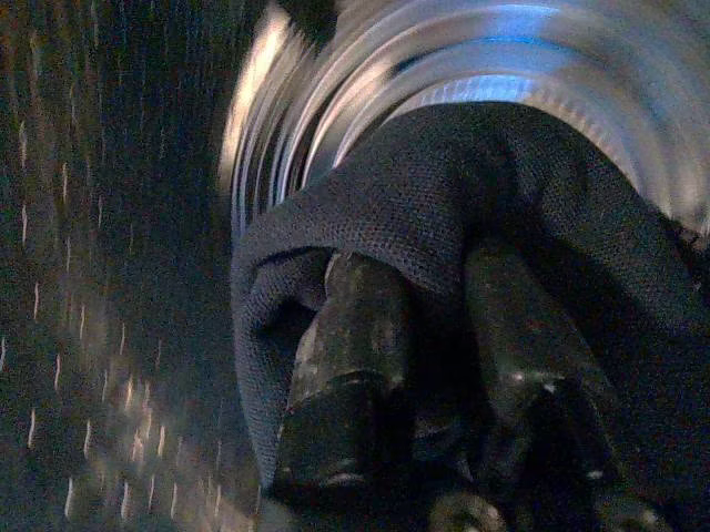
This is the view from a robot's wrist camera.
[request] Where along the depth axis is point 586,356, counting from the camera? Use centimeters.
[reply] Around 5.8 cm.
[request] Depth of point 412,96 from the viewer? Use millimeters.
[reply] Around 502 mm.
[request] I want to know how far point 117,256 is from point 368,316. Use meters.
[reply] Best guess: 0.379 m.
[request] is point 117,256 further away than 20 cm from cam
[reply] yep
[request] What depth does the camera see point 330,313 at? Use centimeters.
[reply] About 6.4 cm.
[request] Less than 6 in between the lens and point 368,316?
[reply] yep
